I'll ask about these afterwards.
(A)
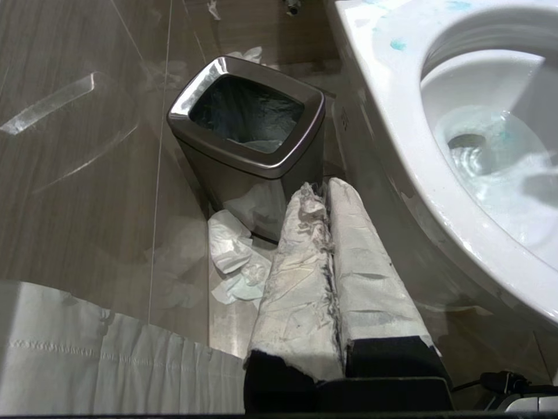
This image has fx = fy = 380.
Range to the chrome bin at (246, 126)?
about 29.9 inches

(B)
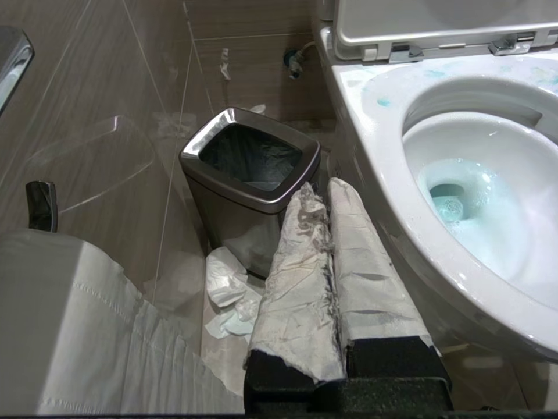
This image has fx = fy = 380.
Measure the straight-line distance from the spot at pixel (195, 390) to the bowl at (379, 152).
about 14.5 inches

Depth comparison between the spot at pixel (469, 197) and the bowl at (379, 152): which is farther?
the spot at pixel (469, 197)

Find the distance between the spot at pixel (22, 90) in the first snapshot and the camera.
about 13.0 inches

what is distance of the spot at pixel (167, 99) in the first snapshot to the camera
about 27.9 inches

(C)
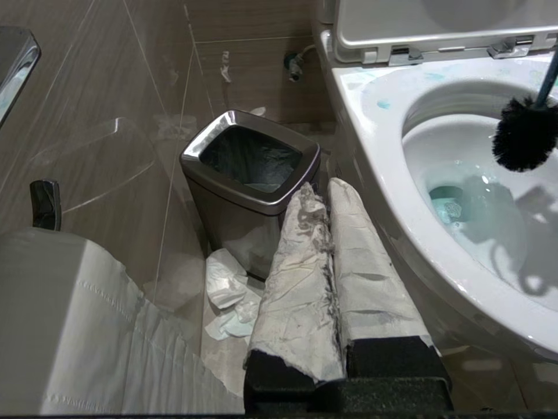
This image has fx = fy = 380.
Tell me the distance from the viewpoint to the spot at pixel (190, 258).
about 31.3 inches

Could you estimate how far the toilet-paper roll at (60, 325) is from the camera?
about 7.3 inches

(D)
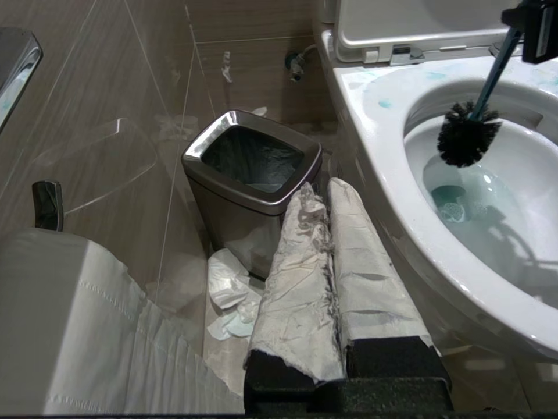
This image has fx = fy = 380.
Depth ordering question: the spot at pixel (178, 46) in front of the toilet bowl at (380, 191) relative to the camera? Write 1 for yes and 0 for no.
0

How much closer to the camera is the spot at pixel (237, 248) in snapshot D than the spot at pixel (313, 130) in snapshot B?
14.4 inches

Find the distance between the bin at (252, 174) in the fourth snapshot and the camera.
about 33.3 inches

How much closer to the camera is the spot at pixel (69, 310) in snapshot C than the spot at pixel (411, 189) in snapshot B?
11.1 inches

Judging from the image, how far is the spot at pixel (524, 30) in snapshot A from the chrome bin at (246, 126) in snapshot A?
about 18.9 inches

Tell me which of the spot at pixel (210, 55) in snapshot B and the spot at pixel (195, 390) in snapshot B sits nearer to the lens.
the spot at pixel (195, 390) in snapshot B

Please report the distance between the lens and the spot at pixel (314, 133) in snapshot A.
about 23.5 inches

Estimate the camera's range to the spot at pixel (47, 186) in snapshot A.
about 13.7 inches

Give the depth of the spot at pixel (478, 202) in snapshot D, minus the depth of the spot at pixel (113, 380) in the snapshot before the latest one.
17.9 inches

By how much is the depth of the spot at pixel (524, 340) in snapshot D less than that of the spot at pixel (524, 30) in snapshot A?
5.8 inches

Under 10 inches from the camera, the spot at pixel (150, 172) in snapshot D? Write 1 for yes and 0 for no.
0

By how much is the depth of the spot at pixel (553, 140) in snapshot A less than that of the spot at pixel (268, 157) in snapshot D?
9.4 inches

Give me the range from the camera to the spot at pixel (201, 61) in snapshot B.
about 40.5 inches

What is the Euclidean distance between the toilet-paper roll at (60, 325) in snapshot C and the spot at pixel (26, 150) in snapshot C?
about 8.4 inches

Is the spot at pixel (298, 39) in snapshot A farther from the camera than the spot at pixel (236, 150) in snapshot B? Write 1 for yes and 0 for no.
1

